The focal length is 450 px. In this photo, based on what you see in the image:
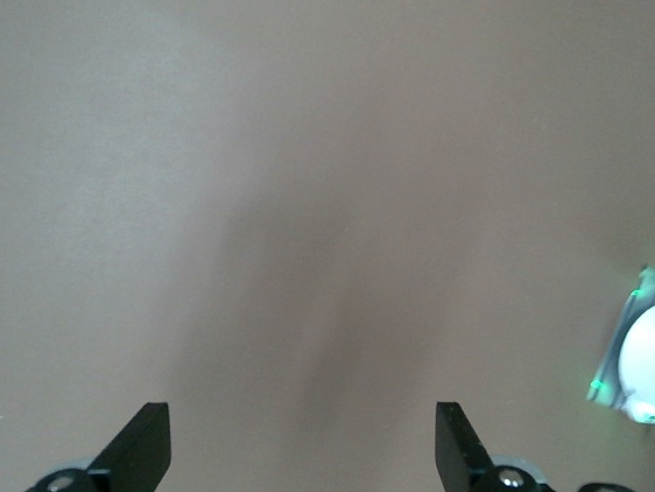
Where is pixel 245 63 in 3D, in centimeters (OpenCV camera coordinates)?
(-7.7, -17.1, 42.1)

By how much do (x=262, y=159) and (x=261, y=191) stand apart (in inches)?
1.24

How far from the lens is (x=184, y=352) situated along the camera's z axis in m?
0.435

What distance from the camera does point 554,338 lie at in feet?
1.845

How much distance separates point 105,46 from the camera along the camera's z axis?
38.7 centimetres

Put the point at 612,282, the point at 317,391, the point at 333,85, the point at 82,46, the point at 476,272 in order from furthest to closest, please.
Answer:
the point at 612,282 > the point at 476,272 > the point at 317,391 > the point at 333,85 > the point at 82,46

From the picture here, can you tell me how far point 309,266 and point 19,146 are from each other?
27.5cm

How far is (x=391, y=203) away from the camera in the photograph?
0.480 m

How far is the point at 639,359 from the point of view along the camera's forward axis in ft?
1.866

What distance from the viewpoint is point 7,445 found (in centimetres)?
40.0

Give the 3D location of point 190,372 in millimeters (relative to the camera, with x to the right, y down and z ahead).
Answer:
(-132, 122, 439)

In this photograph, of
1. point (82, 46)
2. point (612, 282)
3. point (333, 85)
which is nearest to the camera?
point (82, 46)

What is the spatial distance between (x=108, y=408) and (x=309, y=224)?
25.5 centimetres

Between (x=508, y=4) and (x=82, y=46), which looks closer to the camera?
(x=82, y=46)

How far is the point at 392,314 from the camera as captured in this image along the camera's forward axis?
49.5cm

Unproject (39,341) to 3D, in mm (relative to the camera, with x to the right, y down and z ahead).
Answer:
(-254, 83, 398)

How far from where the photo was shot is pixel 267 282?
0.451 m

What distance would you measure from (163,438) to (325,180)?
33.8cm

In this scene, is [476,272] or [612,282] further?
[612,282]

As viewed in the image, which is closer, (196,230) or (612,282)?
(196,230)

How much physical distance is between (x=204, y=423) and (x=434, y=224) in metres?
0.315

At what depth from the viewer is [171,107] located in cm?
40.7

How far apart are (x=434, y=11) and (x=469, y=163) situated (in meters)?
0.166
